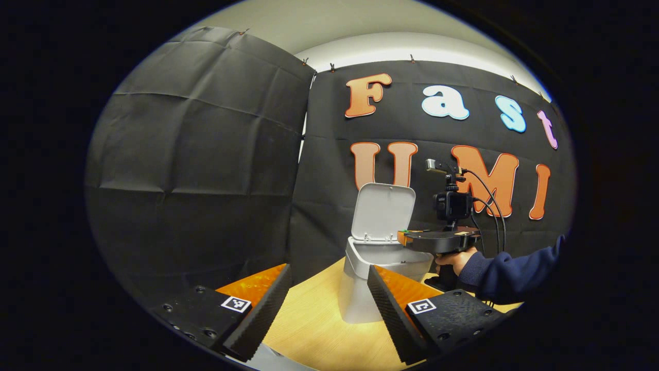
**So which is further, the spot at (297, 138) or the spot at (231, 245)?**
the spot at (297, 138)

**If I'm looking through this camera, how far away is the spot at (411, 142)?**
about 61.7 centimeters

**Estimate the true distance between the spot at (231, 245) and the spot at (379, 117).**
about 98.9 centimeters

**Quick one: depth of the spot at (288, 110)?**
about 79.5 centimeters

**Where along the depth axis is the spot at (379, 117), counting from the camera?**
about 75.3 centimeters

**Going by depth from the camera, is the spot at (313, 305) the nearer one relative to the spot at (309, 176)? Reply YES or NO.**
YES

